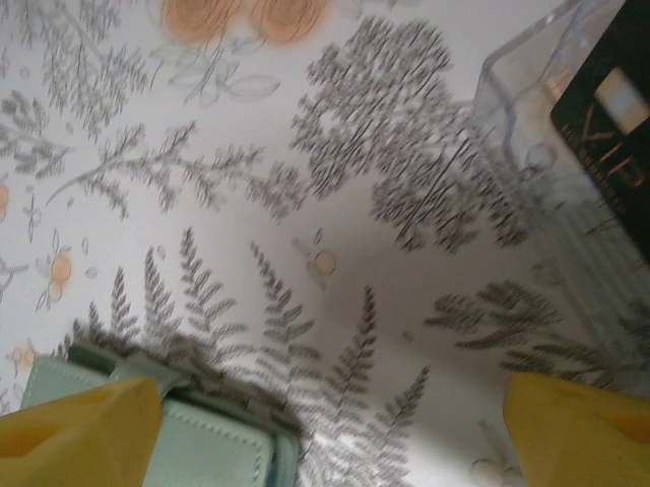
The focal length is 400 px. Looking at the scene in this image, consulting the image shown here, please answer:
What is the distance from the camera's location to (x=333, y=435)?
0.397 ft

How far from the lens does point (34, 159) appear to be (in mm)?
185

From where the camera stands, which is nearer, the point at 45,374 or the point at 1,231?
the point at 45,374

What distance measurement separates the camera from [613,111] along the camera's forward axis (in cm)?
9.9

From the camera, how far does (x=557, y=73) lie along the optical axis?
0.10 m

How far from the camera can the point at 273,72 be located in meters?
0.14

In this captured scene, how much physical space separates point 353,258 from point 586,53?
0.271ft

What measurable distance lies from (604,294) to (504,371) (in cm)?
3.1

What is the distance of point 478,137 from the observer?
0.363 feet

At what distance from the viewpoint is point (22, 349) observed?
7.05 inches

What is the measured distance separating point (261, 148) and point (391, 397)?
0.298 feet

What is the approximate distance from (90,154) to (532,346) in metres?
0.18

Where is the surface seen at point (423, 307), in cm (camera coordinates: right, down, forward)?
(2.7, 1.9, 11.3)

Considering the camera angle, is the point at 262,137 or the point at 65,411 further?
the point at 262,137

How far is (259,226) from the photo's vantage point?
0.14 meters

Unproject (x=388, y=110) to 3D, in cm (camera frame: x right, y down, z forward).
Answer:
(1.9, -4.1, 12.1)

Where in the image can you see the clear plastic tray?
(528, 91)

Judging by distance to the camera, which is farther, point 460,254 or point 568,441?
point 460,254

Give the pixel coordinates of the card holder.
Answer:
[163,446]
